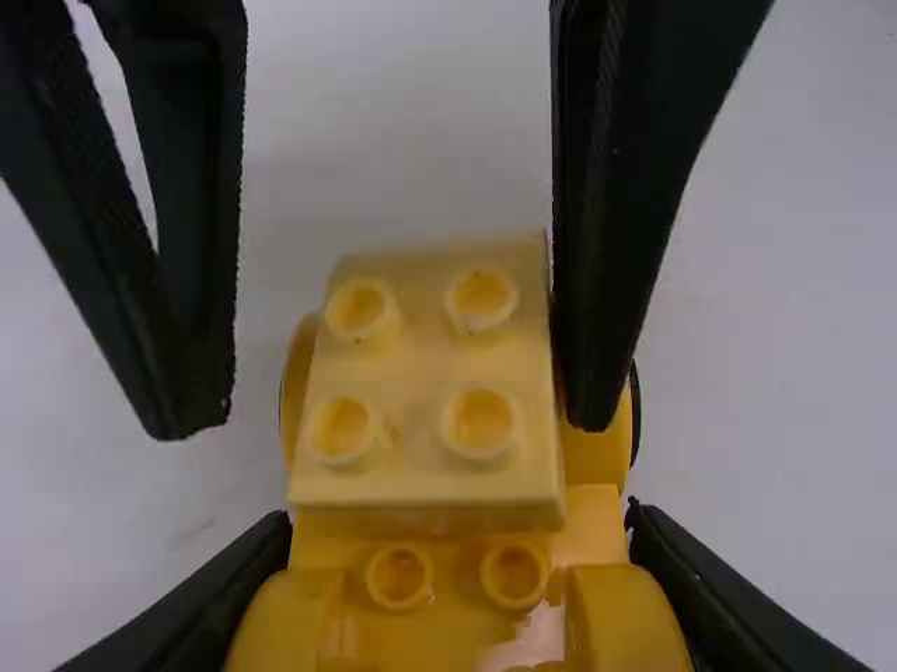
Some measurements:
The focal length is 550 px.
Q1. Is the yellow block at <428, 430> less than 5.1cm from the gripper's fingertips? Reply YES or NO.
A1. YES

